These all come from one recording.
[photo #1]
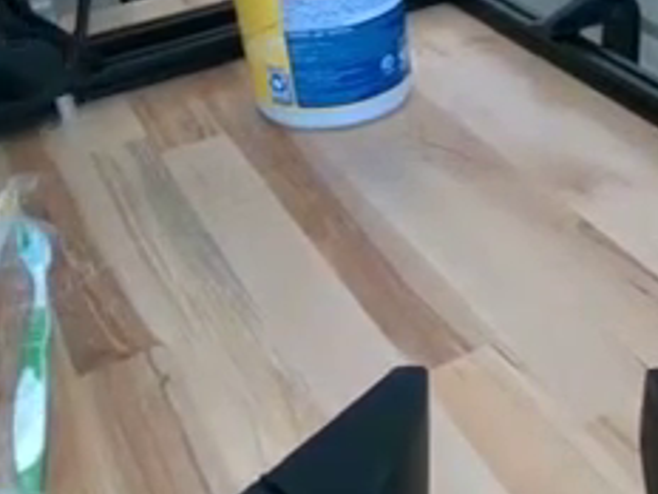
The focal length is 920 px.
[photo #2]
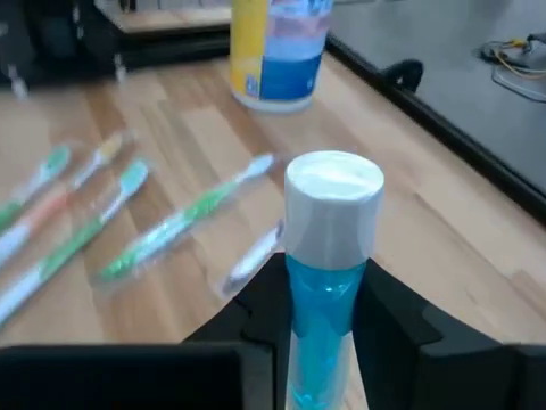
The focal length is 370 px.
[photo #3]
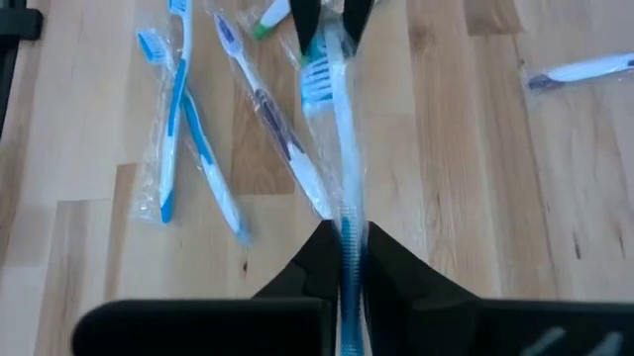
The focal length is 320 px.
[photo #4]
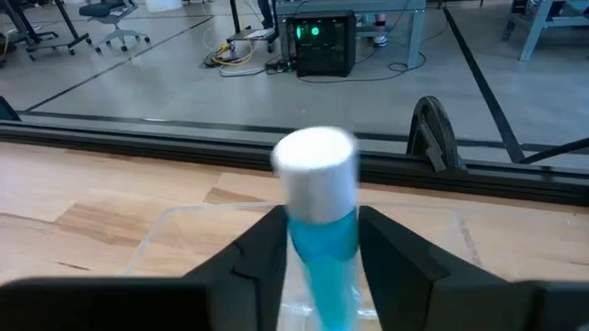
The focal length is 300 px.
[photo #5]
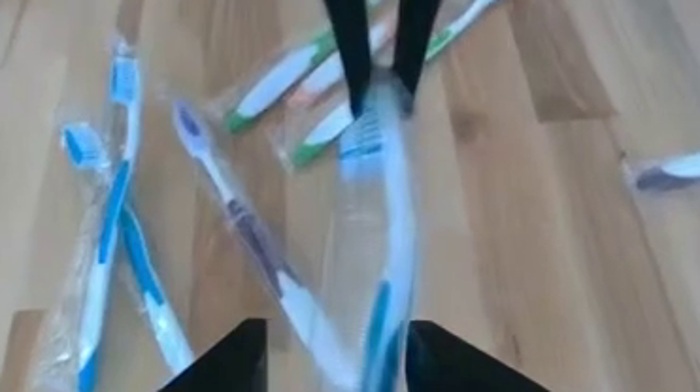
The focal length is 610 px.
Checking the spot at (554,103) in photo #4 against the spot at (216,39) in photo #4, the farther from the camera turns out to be the spot at (216,39) in photo #4.
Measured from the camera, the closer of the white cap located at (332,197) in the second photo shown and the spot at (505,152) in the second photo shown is the white cap located at (332,197) in the second photo shown.
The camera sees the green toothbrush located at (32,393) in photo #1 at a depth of 43 centimeters.
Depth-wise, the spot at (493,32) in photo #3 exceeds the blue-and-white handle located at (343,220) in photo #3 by 14 centimeters.
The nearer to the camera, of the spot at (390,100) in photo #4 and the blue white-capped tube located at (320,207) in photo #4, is the blue white-capped tube located at (320,207) in photo #4.
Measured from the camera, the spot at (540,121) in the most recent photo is 33 centimeters away.
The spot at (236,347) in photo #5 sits 9 centimeters from the camera.
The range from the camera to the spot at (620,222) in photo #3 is 20 centimeters.
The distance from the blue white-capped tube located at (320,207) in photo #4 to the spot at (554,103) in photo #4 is 262 centimeters.
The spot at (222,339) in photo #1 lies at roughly 45 centimeters from the camera.
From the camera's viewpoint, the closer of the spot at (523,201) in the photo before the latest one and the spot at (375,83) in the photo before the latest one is the spot at (523,201) in the photo before the latest one.
